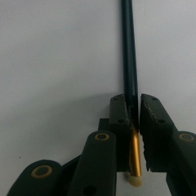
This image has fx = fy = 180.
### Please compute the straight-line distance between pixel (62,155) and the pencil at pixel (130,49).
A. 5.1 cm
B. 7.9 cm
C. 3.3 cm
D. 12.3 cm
B

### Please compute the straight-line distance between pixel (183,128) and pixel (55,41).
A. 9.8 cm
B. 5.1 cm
A

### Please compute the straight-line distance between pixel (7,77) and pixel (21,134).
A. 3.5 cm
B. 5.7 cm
A

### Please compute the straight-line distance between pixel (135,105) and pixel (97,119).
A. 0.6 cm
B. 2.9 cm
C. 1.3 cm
B

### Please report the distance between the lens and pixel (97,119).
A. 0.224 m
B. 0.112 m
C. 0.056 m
B

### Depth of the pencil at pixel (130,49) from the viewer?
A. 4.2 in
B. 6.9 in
A

